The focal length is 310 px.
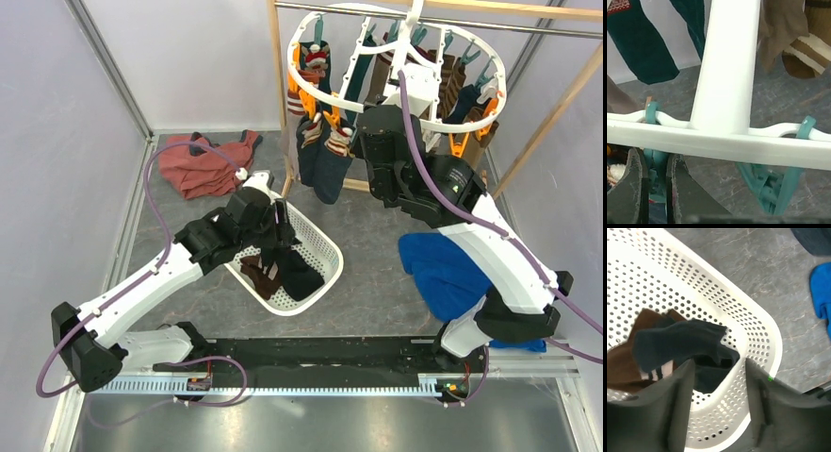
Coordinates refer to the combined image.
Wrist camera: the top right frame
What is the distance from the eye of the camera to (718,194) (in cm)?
60.7

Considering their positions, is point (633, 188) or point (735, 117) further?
point (735, 117)

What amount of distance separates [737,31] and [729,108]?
0.036 meters

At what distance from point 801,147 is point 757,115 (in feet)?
1.860

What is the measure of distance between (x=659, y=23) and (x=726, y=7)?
22.85 inches

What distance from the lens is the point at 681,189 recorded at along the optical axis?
0.095 meters

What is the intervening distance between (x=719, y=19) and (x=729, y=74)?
2.8 centimetres

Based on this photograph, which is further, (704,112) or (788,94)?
(788,94)

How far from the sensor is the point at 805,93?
2.284 feet

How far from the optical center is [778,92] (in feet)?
2.319

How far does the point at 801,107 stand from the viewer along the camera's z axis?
2.235 ft

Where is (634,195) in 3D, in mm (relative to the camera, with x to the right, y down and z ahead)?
(-25, 25, 88)

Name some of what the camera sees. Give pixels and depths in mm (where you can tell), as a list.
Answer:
- teal plastic clip (650,115): 128 mm
- large white plastic oval hanger (729,137)

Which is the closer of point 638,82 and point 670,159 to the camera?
point 670,159

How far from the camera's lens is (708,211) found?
0.079 metres

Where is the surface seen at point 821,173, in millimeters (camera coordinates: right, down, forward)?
(186, 114, 608)

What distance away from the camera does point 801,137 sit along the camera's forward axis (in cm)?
12.3

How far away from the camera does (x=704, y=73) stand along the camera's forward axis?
0.432 feet
